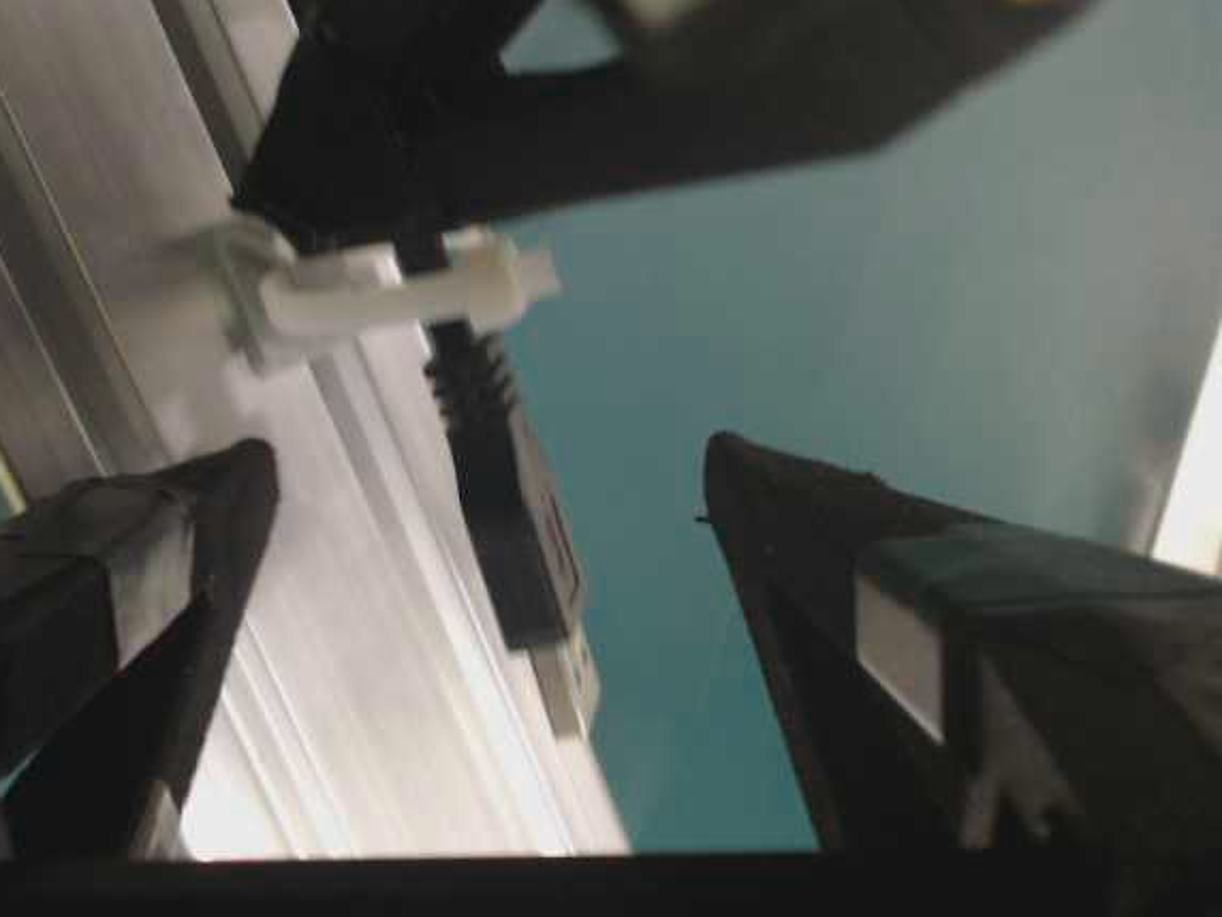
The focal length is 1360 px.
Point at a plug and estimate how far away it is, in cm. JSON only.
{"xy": [522, 544], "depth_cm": 14.5}
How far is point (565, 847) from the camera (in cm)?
20.5
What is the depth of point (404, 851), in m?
0.187
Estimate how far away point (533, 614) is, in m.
0.147
